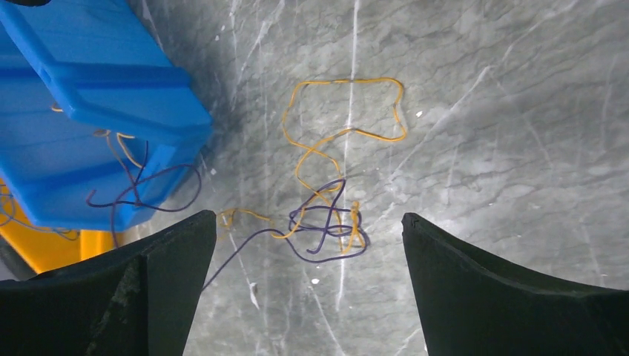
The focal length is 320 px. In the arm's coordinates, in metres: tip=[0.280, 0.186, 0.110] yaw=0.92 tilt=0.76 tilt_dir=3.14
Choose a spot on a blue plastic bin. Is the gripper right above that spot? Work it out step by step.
Blue plastic bin: pixel (84, 61)
Where the gripper would land: (381, 168)
Offset right in the picture: about -0.189 m
Offset up in the picture: about 0.075 m
Picture right, in the arm's axes = (cos(yaw), sin(yaw)) = (cos(0.92), sin(0.92)) = (0.606, 0.796)
Picture up, in the arm's axes = (-sin(yaw), cos(yaw)) = (-0.796, 0.606)
Move = offset right * picture right + offset up * picture up = -0.189 * (0.606, 0.796) + 0.075 * (-0.796, 0.606) = (-0.174, -0.105) m
Goal = tip + move = (0.280, 0.186) + (-0.174, -0.105) = (0.106, 0.081) m
Distance to move = sqrt((-0.174)^2 + (-0.105)^2) = 0.203 m
Lined up (within 0.02 m)? 0.203 >= 0.02, so no
